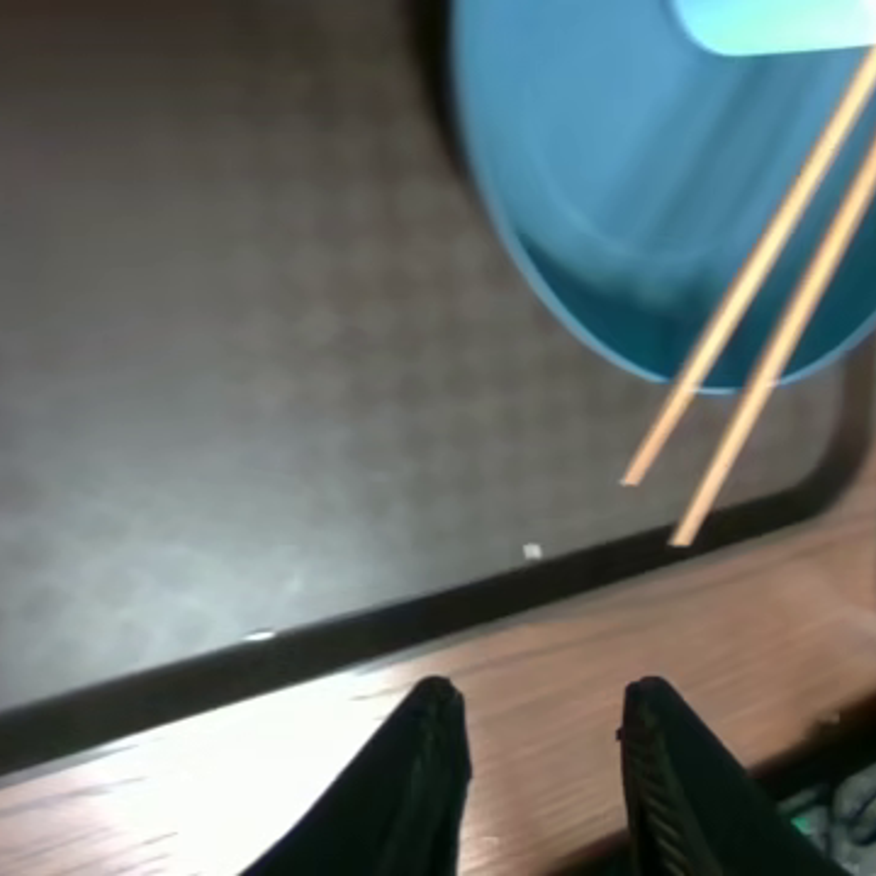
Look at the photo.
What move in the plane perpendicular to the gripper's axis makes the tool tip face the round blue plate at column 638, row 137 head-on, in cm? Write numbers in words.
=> Right four centimetres, up five centimetres
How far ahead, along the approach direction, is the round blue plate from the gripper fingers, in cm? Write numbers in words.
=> Twenty-two centimetres
